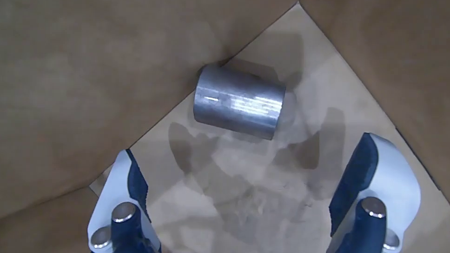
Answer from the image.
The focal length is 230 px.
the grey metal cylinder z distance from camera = 5.2 inches
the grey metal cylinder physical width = 1.4 inches
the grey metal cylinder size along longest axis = 2.0 inches
